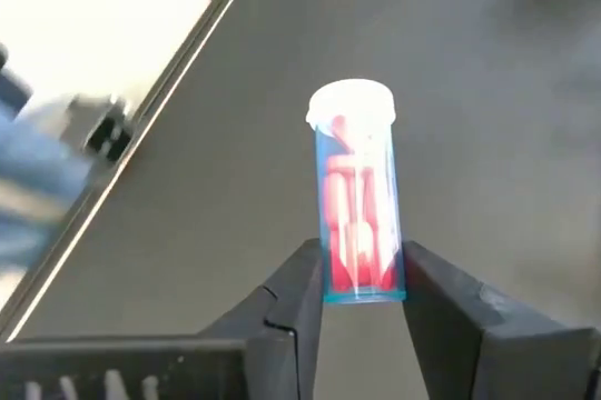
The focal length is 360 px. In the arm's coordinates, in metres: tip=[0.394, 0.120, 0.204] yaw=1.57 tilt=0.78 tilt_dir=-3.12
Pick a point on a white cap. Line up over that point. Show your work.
White cap: pixel (351, 98)
Spot straight below the gripper: (370, 257)
Offset right in the image ≈ -0.006 m
Offset up in the image ≈ 0.045 m
Image right, in the arm's axes = (cos(yaw), sin(yaw)) = (cos(1.57), sin(1.57)) = (0.001, 1.000)
Image up, in the arm's axes = (-sin(yaw), cos(yaw)) = (-1.000, 0.001)
Move = offset right * image right + offset up * image up = -0.006 * (0.001, 1.000) + 0.045 * (-1.000, 0.001) = (-0.045, -0.006) m
Target = tip + move = (0.394, 0.120) + (-0.045, -0.006) = (0.349, 0.114) m
Distance to move = sqrt((-0.045)^2 + (-0.006)^2) = 0.045 m
Lined up before the move (within 0.02 m)? 0.045 >= 0.02, so no
